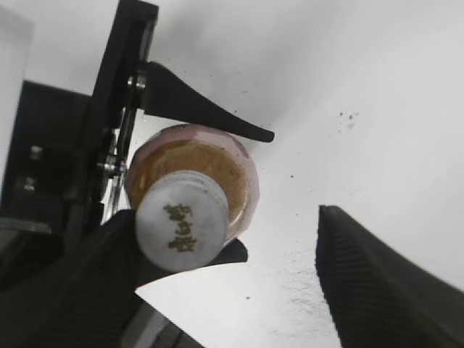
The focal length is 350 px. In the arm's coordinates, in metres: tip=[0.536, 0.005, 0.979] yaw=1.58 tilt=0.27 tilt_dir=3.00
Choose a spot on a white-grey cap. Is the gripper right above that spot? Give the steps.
White-grey cap: pixel (182, 229)
Going straight down, the gripper lands at: (230, 235)
Gap right in the picture ≈ -0.016 m
Gap up in the picture ≈ 0.004 m
Picture right, in the arm's axes = (cos(yaw), sin(yaw)) = (cos(1.58), sin(1.58)) = (-0.009, 1.000)
Picture up, in the arm's axes = (-sin(yaw), cos(yaw)) = (-1.000, -0.009)
Move = gap right * picture right + gap up * picture up = -0.016 * (-0.009, 1.000) + 0.004 * (-1.000, -0.009) = (-0.004, -0.016) m
Goal = tip + move = (0.536, 0.005) + (-0.004, -0.016) = (0.532, -0.011) m
Length of the move = sqrt((-0.004)^2 + (-0.016)^2) = 0.016 m
Lined up (within 0.02 m)? 0.016 < 0.02, so yes
